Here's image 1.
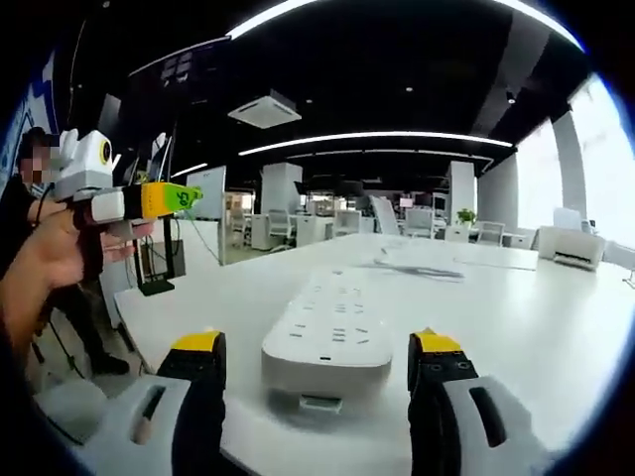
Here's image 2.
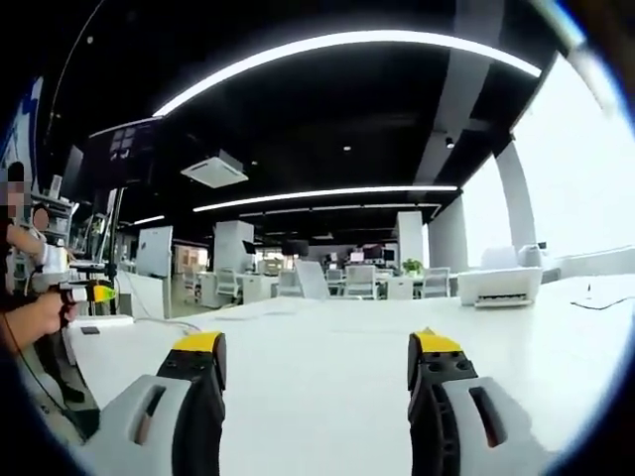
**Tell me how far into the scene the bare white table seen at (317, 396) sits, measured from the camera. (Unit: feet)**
0.8 ft.

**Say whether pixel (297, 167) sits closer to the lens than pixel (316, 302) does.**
No.

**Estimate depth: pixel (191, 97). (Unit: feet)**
4.9 ft.

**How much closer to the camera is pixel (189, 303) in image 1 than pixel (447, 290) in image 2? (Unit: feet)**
8.4 ft.

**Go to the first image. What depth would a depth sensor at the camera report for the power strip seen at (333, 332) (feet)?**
0.4 ft.

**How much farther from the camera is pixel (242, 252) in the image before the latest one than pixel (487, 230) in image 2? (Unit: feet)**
4.2 ft.

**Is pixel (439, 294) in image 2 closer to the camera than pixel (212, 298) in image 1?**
No.

